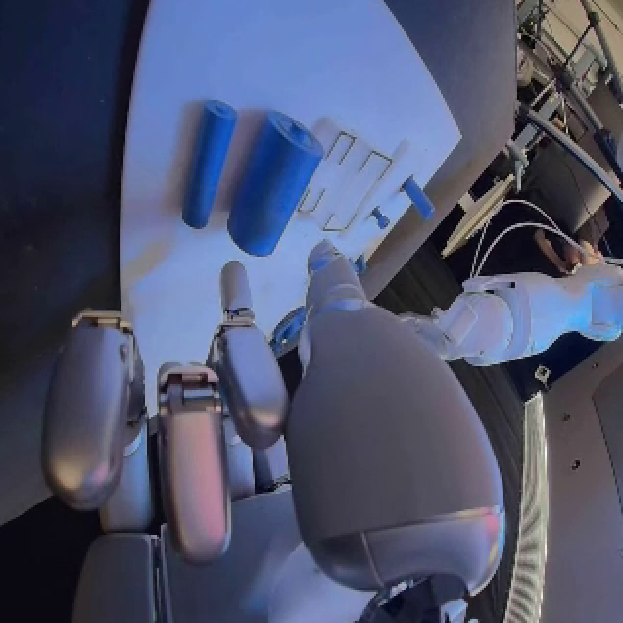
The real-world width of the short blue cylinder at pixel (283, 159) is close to 3.0 cm.
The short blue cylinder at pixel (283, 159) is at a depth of 11.1 cm.
